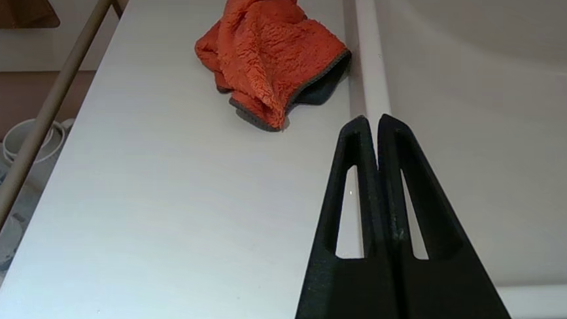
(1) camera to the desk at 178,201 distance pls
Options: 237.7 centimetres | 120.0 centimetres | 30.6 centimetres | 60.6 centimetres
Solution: 30.6 centimetres
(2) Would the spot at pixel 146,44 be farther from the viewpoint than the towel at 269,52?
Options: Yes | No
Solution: Yes
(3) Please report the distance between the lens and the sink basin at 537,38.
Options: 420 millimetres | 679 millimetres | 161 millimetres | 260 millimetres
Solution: 420 millimetres
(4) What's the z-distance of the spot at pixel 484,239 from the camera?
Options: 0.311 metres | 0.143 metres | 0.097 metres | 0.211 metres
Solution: 0.311 metres
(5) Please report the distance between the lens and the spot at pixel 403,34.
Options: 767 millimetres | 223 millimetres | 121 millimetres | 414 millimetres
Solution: 414 millimetres
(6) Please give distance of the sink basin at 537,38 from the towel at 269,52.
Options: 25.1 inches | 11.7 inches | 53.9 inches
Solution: 11.7 inches
